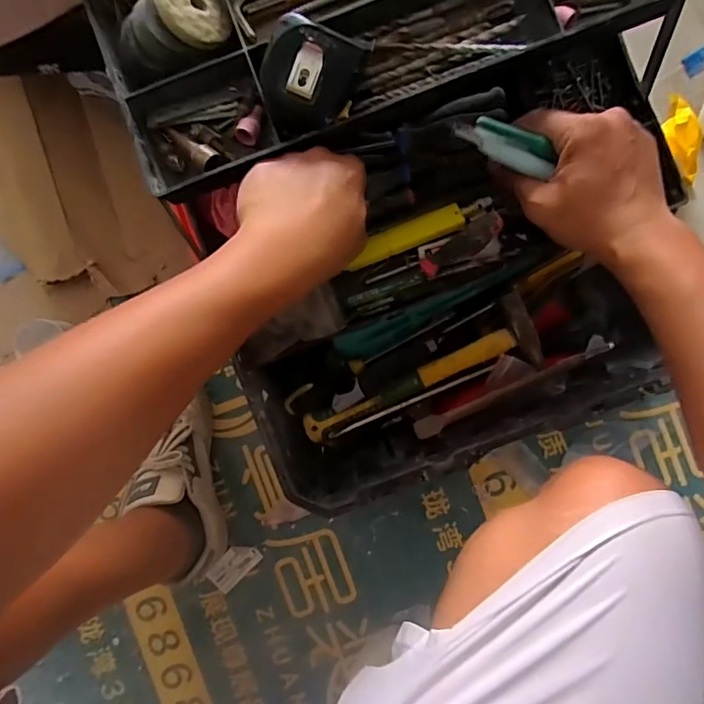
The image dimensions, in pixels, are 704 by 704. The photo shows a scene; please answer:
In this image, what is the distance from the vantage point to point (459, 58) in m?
0.377

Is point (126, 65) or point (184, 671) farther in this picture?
point (184, 671)

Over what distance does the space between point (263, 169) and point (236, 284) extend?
0.369ft

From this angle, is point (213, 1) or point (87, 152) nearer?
point (213, 1)

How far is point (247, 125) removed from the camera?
372 millimetres

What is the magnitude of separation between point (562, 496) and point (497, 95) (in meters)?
0.345

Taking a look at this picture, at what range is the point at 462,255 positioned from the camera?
43.6cm

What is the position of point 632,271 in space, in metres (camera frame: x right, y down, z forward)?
(0.197, -0.056, 0.342)

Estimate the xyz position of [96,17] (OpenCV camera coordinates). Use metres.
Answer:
(-0.191, -0.249, 0.365)

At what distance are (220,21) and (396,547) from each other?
59.6cm

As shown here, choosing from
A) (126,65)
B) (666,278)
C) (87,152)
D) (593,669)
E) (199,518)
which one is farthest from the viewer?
(87,152)

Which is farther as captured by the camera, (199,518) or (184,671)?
(184,671)

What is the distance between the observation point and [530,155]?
14.82 inches

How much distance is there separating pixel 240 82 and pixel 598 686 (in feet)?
1.591

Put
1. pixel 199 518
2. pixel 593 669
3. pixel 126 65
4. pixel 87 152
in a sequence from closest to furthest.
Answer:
pixel 593 669 → pixel 126 65 → pixel 199 518 → pixel 87 152

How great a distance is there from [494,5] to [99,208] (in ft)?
1.662

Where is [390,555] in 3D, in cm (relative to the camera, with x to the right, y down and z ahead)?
(5.0, 26.9, 63.8)

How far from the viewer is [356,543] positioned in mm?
641

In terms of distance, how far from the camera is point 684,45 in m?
0.585

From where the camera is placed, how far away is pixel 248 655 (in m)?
0.642

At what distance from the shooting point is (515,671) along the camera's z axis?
11.51 inches

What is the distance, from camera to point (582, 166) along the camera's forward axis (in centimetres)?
35.1

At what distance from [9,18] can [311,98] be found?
291mm
